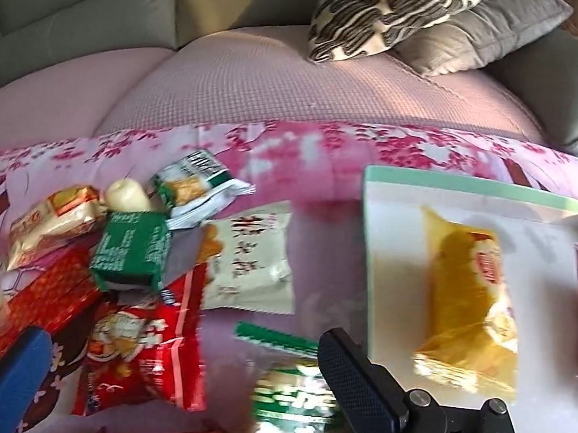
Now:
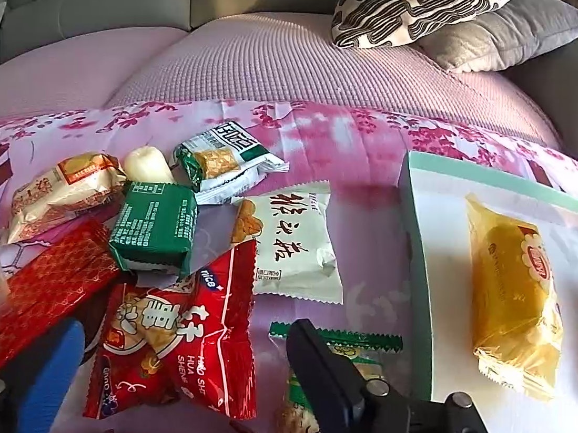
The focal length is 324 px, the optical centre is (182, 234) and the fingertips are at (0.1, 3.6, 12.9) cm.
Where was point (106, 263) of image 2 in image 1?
[92, 284]
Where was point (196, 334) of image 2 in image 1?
[154, 342]
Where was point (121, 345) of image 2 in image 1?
[101, 353]
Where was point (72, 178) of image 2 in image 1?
[60, 211]
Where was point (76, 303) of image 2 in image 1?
[67, 320]
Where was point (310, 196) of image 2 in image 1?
[270, 216]
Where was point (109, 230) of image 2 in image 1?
[91, 257]
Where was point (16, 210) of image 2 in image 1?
[13, 240]
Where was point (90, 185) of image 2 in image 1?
[77, 216]
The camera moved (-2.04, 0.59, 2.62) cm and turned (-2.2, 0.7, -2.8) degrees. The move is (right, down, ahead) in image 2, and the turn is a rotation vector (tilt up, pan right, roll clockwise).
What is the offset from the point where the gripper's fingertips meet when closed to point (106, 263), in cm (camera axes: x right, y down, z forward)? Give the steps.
Match in image 1: (92, 284)
Lens distortion: too large to triangulate
Depth ≈ 18.4 cm
Right of the camera = (x - centre x) * depth / focal length = (106 - 182) * 18.4 / 324 = -4.3 cm
Down from the camera = (y - centre y) * depth / focal length = (263 - 234) * 18.4 / 324 = 1.6 cm
Offset = (right, down, depth) - fingertips = (-4.3, 1.6, 18.4) - (0.1, 3.6, 12.9) = (-4.4, -2.0, 5.5) cm
Between the fingers? no
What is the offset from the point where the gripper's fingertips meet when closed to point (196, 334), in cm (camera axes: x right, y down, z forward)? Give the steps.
Match in image 1: (154, 342)
Lens distortion: small
Without the rotation = (154, 342) rotated by (2.2, -0.7, 2.8) degrees = (145, 327)
Parallax in x = 145 - 196 = -51 px
Pixels from centre = 145 - 182 = -37 px
Depth = (focal length * move right - pixels from centre * move ahead) / parallax = (324 * (-2.04) - (-37) * 2.62) / (-51) = (-660.96 - (-96.94)) / (-51) = -564.02 / (-51) = 11.1 cm
Right of the camera = (x - centre x) * depth / focal length = (196 - 182) * 11.1 / 324 = 0.5 cm
Down from the camera = (y - centre y) * depth / focal length = (334 - 234) * 11.1 / 324 = 3.4 cm
Offset = (right, down, depth) - fingertips = (0.5, 3.4, 11.1) - (0.1, 3.6, 12.9) = (0.4, -0.2, -1.8) cm
Between the fingers? yes
